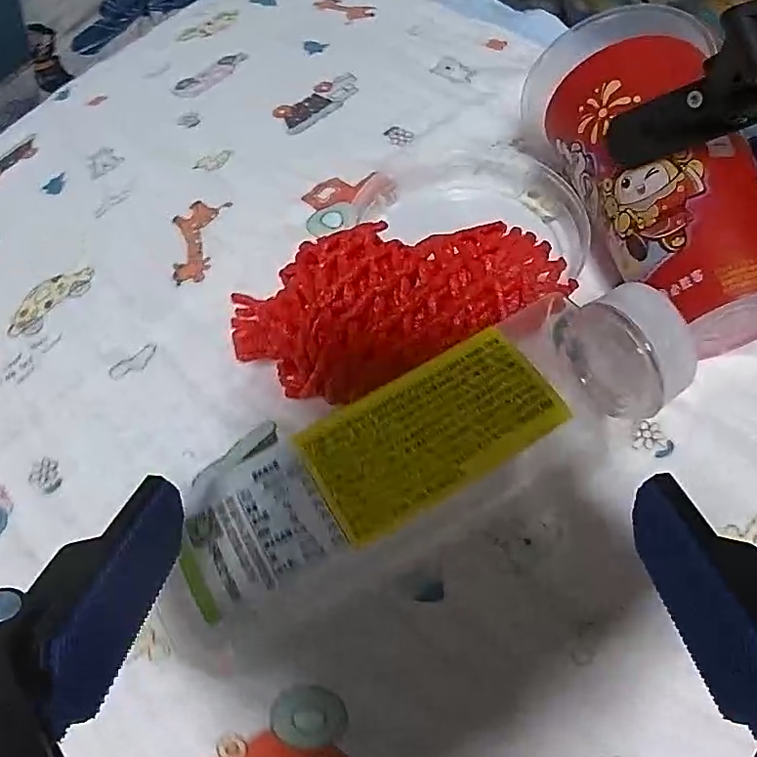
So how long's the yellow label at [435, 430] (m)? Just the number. 0.060
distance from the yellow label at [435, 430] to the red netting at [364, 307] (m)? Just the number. 0.049
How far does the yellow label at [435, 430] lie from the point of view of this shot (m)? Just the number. 0.140
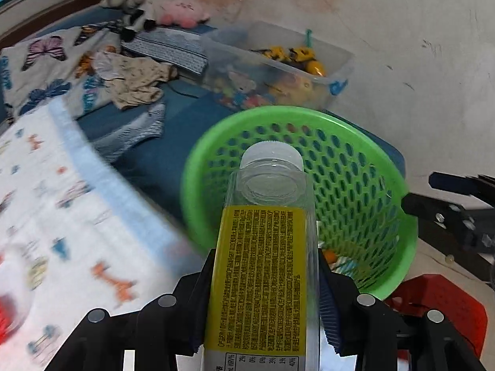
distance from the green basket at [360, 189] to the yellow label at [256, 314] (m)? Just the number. 0.313
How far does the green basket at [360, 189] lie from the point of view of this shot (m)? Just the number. 0.352
